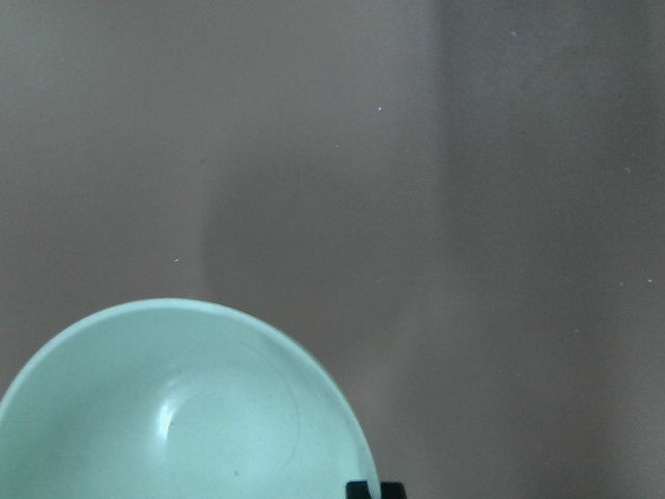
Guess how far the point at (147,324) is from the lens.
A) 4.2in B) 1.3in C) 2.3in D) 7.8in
D
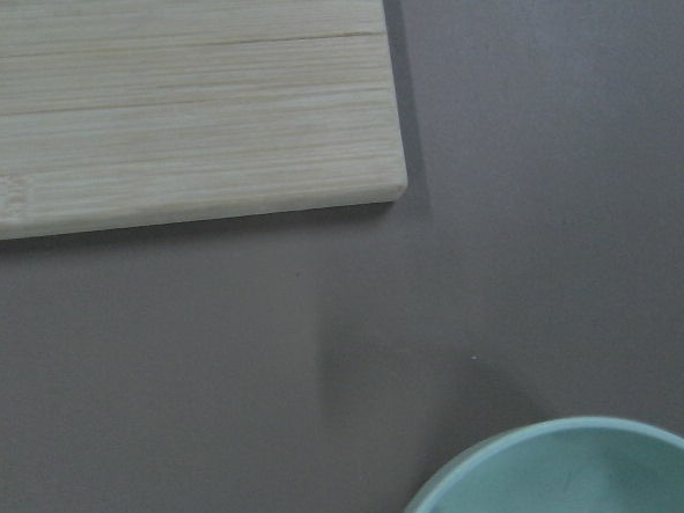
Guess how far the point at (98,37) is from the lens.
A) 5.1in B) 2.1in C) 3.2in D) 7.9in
D
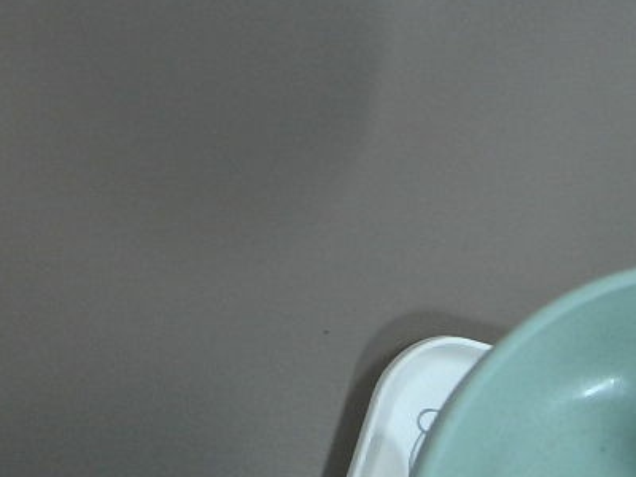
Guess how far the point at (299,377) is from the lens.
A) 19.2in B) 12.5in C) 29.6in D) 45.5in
B
